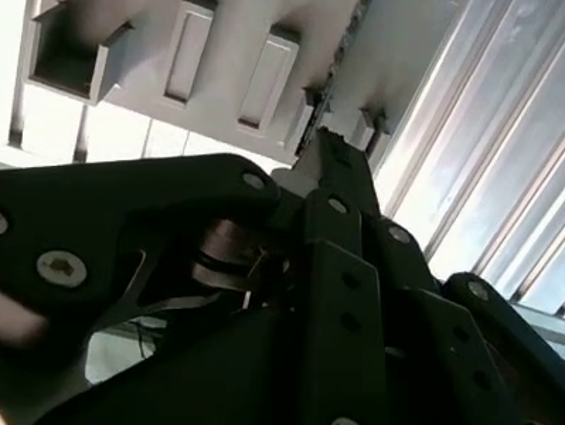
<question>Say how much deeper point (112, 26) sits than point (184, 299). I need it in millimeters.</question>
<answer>192 mm</answer>
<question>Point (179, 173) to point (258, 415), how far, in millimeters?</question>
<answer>51 mm</answer>
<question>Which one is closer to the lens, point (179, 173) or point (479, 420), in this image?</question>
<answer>point (479, 420)</answer>
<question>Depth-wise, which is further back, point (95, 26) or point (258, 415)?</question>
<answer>point (95, 26)</answer>
